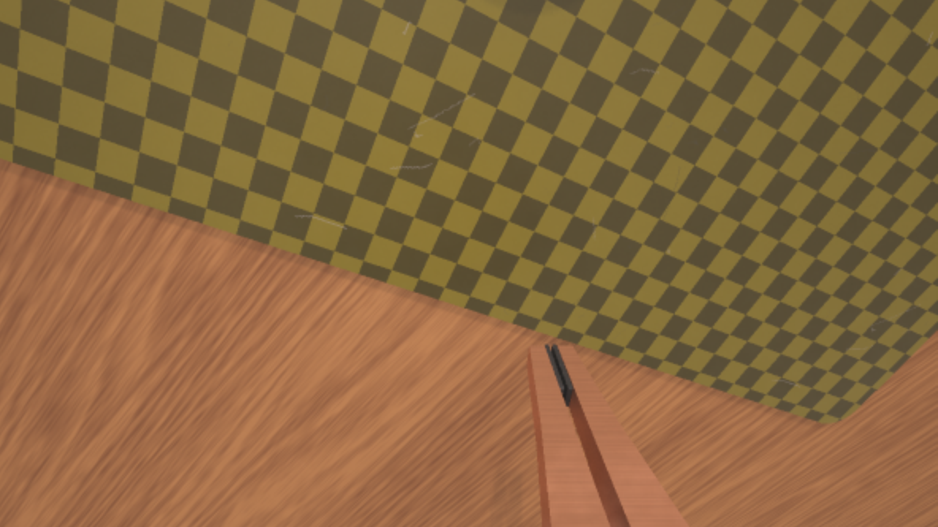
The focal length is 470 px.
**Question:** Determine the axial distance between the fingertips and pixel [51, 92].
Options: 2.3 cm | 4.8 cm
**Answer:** 2.3 cm

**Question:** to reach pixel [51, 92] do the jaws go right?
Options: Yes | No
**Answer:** No

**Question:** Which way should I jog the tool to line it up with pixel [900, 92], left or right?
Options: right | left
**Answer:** right

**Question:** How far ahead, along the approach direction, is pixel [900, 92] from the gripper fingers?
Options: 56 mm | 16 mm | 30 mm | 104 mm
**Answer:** 56 mm

